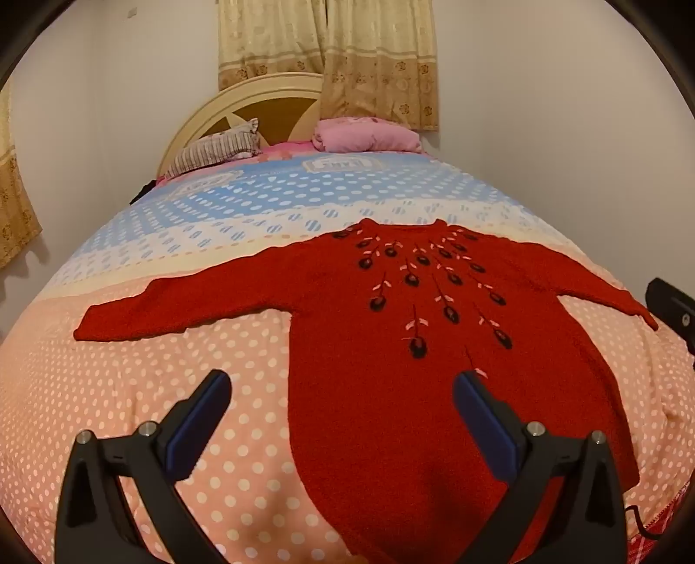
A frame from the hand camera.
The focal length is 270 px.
estimated depth of the spot at <249, 307>: 290 millimetres
farther one between the spot at <520, 440> and the bed seen at <130, 390>: the bed seen at <130, 390>
the headboard seen at <243, 99> vs the spot at <463, 490> farther: the headboard seen at <243, 99>
larger camera distance the spot at <132, 346> or the spot at <210, 189>: the spot at <210, 189>
range delta the spot at <476, 214> minus the spot at <246, 460>: 334 millimetres
